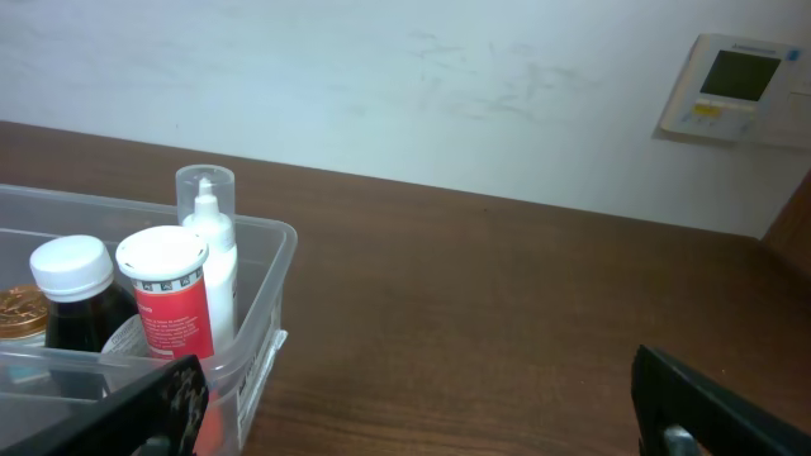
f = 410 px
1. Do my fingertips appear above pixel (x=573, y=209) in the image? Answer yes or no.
No.
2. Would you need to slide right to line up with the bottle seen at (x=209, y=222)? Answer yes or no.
no
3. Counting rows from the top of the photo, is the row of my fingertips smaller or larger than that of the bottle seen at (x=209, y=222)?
Larger.
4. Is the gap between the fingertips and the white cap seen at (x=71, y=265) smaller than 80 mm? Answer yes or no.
no
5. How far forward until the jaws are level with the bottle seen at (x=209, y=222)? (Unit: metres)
0.133 m.
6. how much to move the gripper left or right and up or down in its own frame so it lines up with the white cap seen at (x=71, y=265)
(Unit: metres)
Left: 0.155 m, down: 0.025 m.
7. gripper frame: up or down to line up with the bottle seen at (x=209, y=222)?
Down.
